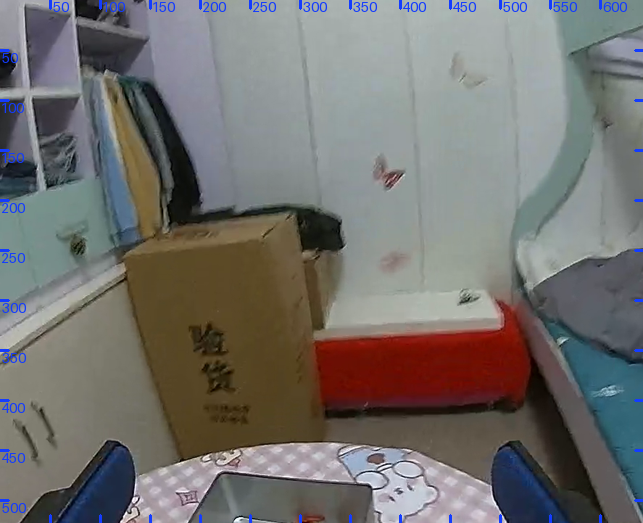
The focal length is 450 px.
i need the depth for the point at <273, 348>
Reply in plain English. Approximately 1.20 m.
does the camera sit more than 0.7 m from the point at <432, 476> no
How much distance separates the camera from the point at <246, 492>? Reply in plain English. 0.37 m or so.
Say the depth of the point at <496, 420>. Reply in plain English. Roughly 1.51 m.
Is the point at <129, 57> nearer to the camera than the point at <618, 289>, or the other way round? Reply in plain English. The point at <618, 289> is closer.
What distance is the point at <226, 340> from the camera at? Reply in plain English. Approximately 1.20 m.
